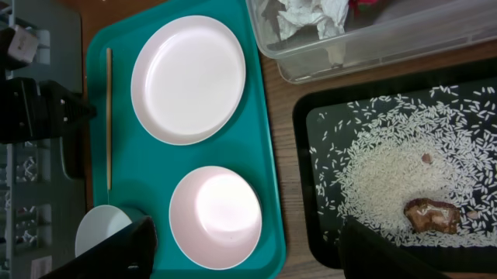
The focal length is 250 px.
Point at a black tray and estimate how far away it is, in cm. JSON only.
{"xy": [456, 260], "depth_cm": 25.1}
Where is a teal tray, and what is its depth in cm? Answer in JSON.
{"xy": [152, 163], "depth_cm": 38.7}
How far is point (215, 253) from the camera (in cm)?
32.4
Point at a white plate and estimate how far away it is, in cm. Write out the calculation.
Pixel: (189, 70)
Edge pixels: (158, 139), (217, 21)
Span in the image = sqrt((217 - 158)^2 + (139 - 21)^2) = 132 px
True span: about 18.6 cm
Distance = focal length * true span / span in the image = 250 * 18.6 / 132 = 35.2 cm
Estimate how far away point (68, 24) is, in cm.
44.7
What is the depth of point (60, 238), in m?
0.388
